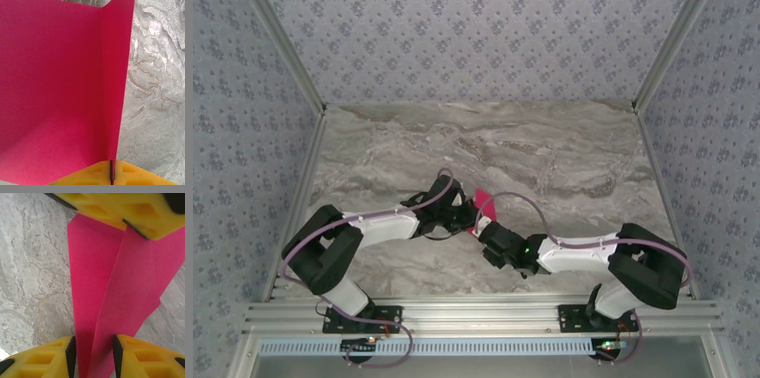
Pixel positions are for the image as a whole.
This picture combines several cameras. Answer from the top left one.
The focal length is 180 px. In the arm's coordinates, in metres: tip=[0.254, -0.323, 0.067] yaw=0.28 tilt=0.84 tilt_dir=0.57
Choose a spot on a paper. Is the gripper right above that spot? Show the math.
Paper: pixel (44, 86)
Where the gripper would land: (62, 143)
Error right in the picture ≈ -0.011 m
Error up in the picture ≈ 0.043 m
Picture right, in the arm's axes = (cos(yaw), sin(yaw)) = (cos(0.28), sin(0.28)) = (0.961, 0.276)
Picture up, in the arm's axes = (-sin(yaw), cos(yaw)) = (-0.276, 0.961)
Move = error right × picture right + error up × picture up = -0.011 × (0.961, 0.276) + 0.043 × (-0.276, 0.961) = (-0.022, 0.038) m
Goal = tip + move = (0.254, -0.323) + (-0.022, 0.038) = (0.232, -0.285) m
Distance to move = √((-0.022)² + 0.038²) = 0.044 m
Lined up (within 0.02 m)? 0.044 ≥ 0.02, so no
